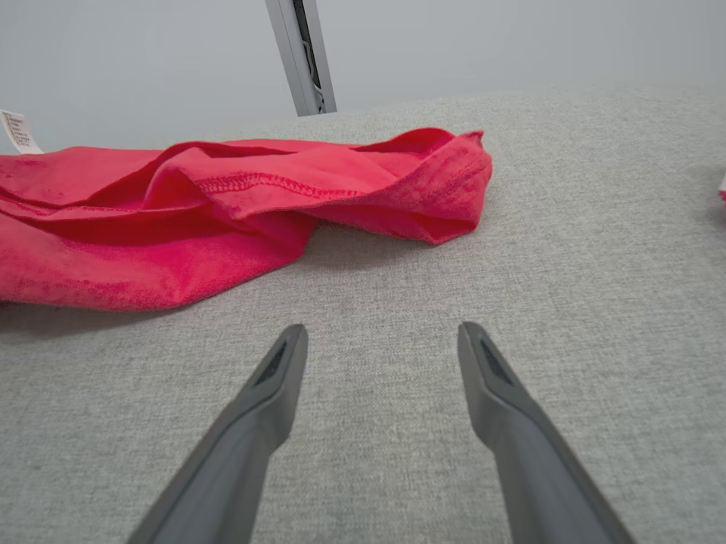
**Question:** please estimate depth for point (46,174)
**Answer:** Looks like 20.2 cm.

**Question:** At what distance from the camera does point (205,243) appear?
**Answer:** 17.3 cm.

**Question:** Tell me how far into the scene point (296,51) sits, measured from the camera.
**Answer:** Close to 57.7 cm.

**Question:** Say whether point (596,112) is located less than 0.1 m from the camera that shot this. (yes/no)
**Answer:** no

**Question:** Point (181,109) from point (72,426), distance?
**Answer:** That's roughly 61.1 cm.

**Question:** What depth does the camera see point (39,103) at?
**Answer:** Point (39,103) sits about 61.4 cm away.

